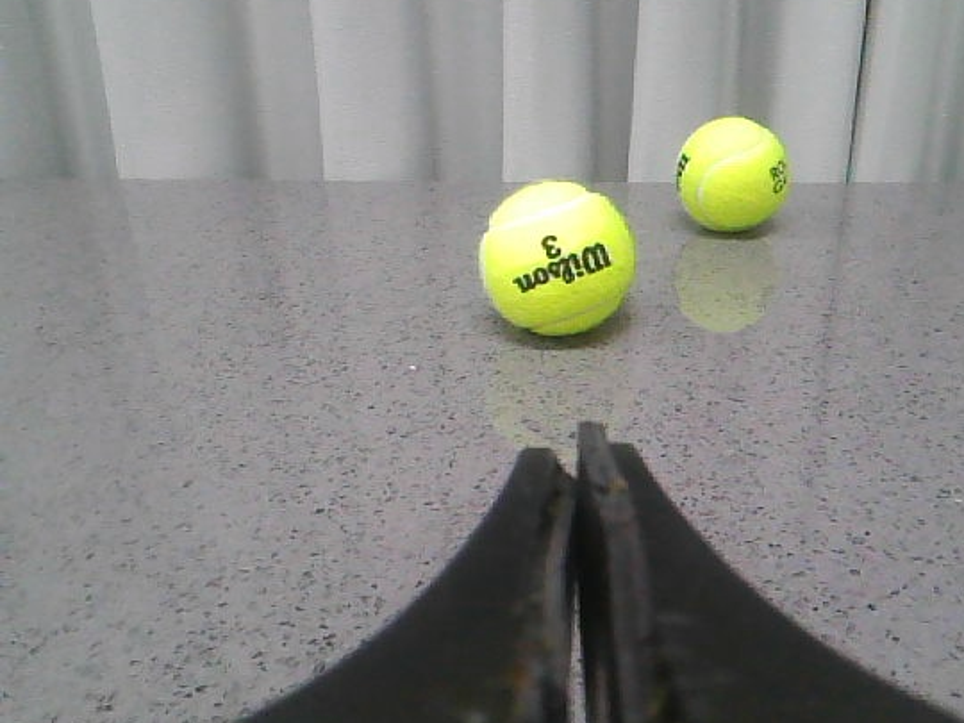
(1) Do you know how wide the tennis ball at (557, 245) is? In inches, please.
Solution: around 2.7 in
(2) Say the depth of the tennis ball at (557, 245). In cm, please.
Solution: around 37.5 cm
